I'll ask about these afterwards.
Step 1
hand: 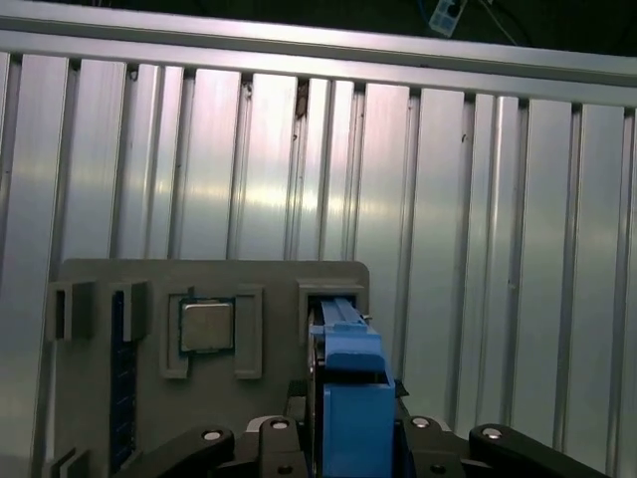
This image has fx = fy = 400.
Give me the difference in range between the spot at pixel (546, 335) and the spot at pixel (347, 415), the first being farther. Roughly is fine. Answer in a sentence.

The distance from the camera to the spot at pixel (546, 335) minus the distance to the spot at pixel (347, 415) comes out to 162 millimeters.

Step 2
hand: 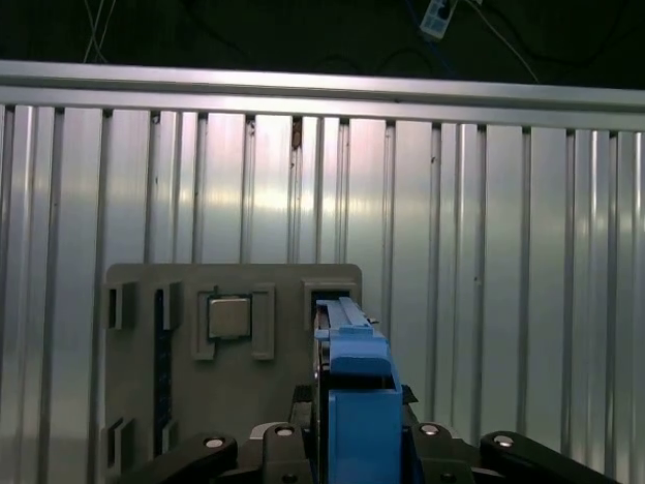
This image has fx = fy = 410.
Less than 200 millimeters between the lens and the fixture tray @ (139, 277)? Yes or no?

No

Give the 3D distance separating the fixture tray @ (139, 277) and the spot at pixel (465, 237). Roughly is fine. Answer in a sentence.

Between the fixture tray @ (139, 277) and the spot at pixel (465, 237), the distance is 274 millimeters.

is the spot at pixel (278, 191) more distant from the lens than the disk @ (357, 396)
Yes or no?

Yes

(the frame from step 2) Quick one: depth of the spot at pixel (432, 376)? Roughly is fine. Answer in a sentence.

Looking through the camera, the spot at pixel (432, 376) is about 345 millimeters away.

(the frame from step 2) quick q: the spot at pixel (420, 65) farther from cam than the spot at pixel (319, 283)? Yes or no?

Yes

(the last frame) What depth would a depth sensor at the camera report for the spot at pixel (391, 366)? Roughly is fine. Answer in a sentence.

The z-distance from the camera to the spot at pixel (391, 366) is 127 millimeters.

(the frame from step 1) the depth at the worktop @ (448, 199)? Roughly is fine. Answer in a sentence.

From where the picture was taken, the worktop @ (448, 199) is about 280 millimeters away.

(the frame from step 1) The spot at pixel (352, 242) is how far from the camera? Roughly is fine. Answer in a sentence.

The camera is separated from the spot at pixel (352, 242) by 276 millimeters.

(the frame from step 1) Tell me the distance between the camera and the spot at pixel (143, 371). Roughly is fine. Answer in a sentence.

Relative to the camera, the spot at pixel (143, 371) sits at a depth of 258 millimeters.

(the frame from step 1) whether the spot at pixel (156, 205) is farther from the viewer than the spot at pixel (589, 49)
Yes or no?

No

